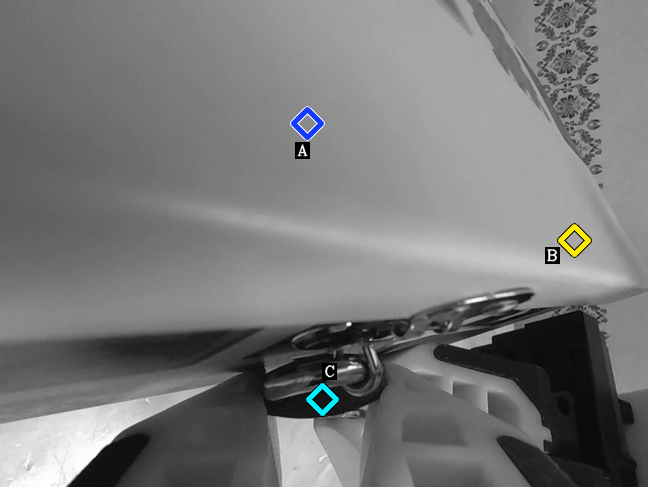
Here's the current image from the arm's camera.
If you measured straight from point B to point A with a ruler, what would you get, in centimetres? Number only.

6.3

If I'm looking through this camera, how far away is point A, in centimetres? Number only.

4.4

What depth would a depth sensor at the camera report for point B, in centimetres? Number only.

7.8

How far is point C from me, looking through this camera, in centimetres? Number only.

7.6

